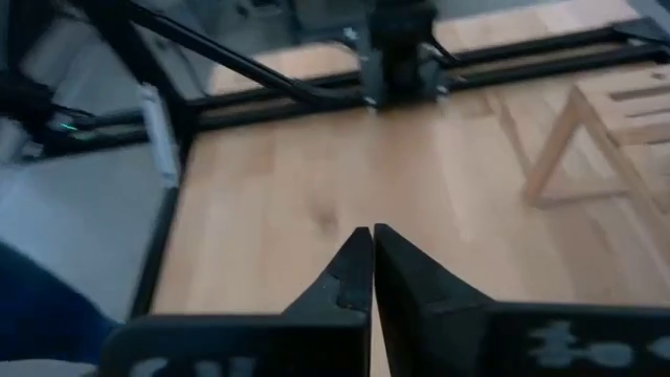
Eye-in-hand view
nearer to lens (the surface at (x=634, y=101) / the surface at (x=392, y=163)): surface at (x=634, y=101)
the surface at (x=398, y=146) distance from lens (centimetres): 48.4
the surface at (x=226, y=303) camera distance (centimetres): 39.8
